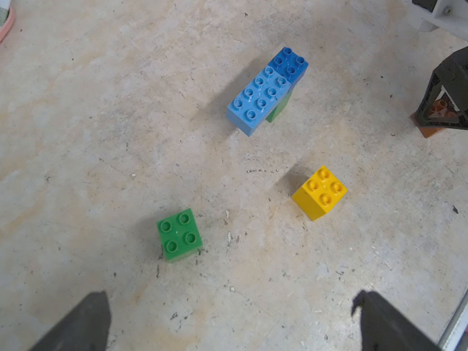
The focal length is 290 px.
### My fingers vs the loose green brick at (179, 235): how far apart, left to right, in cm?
3.8 left

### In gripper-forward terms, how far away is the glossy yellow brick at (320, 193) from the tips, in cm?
15.1

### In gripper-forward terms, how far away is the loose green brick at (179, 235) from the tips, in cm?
11.6

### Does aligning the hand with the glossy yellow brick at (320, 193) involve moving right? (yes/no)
Yes.

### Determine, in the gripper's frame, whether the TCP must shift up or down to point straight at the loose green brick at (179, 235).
down

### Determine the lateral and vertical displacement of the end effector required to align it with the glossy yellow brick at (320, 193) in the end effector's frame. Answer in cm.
8.7 right, then 7.3 down

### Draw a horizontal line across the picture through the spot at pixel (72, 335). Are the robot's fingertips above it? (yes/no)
Yes.

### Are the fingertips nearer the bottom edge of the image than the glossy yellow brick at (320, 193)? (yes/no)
Yes.

